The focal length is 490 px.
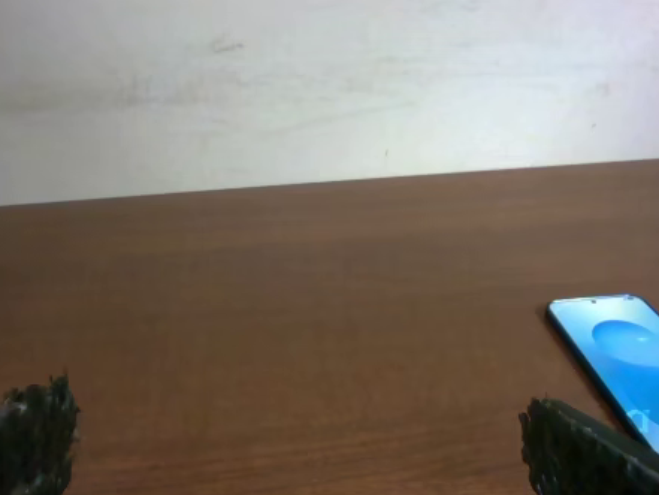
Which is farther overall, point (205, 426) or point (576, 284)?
point (576, 284)

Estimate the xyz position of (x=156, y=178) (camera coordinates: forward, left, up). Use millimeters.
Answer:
(605, 220, 87)

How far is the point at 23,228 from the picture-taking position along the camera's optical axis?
0.543 meters

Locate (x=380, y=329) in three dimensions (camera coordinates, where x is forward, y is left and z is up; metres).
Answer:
(0.375, -0.039, -0.063)

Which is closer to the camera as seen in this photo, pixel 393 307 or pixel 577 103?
pixel 393 307

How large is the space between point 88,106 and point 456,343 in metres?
0.482

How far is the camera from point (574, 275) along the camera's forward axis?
0.431 meters

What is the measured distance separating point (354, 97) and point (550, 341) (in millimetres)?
356

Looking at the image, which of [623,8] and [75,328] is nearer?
[75,328]

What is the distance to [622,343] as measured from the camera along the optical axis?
0.345 metres

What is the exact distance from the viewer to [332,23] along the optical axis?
0.537m

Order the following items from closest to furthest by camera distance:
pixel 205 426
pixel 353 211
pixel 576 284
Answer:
pixel 205 426 → pixel 576 284 → pixel 353 211

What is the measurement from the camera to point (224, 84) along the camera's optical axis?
557 millimetres

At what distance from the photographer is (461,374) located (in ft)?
1.093

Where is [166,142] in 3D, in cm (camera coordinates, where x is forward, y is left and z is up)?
(58.4, 19.9, 12.8)

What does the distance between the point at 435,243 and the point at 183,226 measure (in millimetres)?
273

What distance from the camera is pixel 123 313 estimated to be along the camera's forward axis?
1.319ft

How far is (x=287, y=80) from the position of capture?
0.563m

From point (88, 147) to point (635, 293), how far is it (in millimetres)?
593

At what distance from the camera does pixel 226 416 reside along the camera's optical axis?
1.005 feet

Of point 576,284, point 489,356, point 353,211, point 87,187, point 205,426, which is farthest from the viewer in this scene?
point 87,187

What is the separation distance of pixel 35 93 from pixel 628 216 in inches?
26.39

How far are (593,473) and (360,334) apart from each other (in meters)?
0.298
